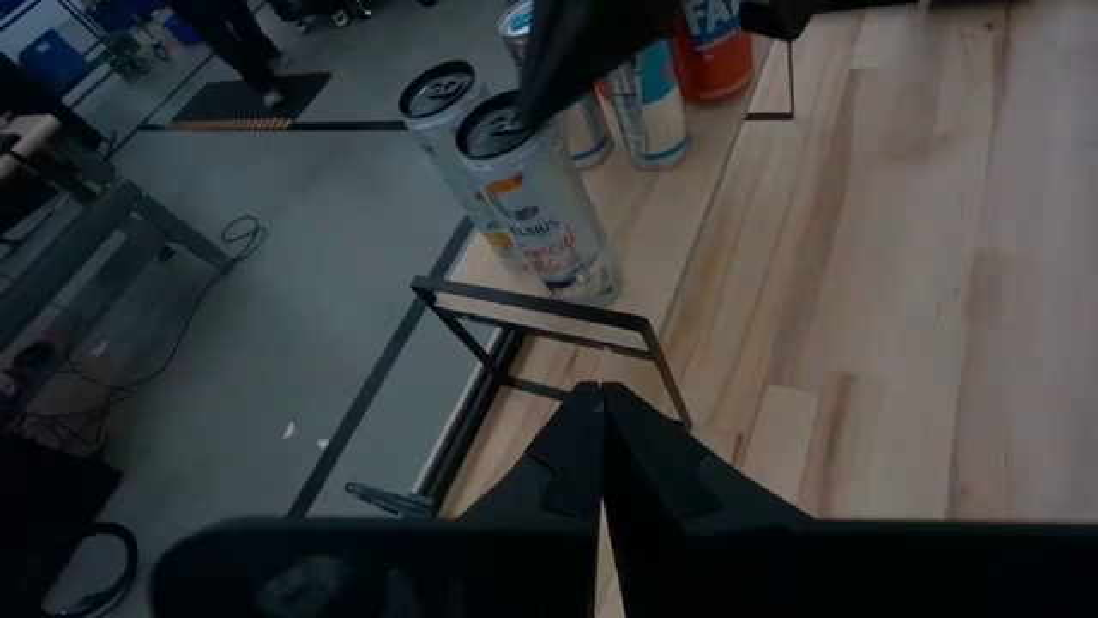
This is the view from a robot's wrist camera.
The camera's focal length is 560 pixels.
**Question:** With zero at the image's left edge, would a horizontal ruler reading at the red can at pixel [714, 59] exceed one at the silver can at pixel [512, 155]?
**Answer:** Yes.

**Question:** Someone told to hand over the left one of the silver can at pixel [512, 155] and the red can at pixel [714, 59], as seen in this photo, gives the silver can at pixel [512, 155]. Was that wrong?
**Answer:** No.

